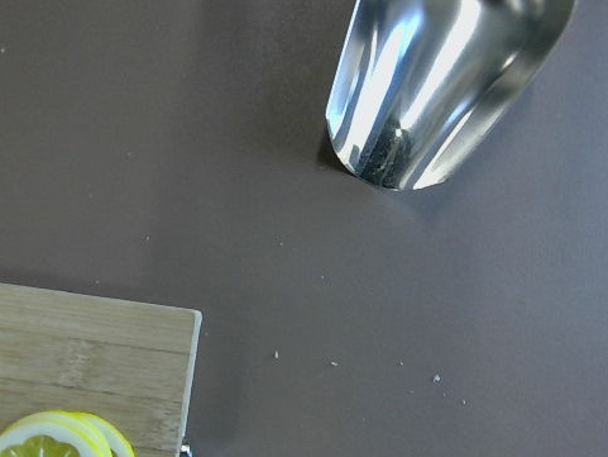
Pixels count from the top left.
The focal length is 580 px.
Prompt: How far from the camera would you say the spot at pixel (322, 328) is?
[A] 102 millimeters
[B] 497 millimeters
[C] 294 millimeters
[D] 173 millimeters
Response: [C]

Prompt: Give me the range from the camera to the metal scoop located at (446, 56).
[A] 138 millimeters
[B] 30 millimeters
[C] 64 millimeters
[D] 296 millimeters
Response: [D]

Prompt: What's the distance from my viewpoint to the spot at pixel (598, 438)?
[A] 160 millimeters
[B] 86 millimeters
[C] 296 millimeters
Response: [C]

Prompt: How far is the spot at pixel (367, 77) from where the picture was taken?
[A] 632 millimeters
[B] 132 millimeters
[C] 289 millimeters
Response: [C]

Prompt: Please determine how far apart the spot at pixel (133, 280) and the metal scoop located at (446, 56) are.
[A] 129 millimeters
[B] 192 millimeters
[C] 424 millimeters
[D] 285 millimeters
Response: [B]

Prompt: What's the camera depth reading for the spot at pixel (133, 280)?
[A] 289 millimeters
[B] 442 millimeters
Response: [A]

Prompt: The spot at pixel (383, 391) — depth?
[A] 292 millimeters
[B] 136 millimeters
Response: [A]

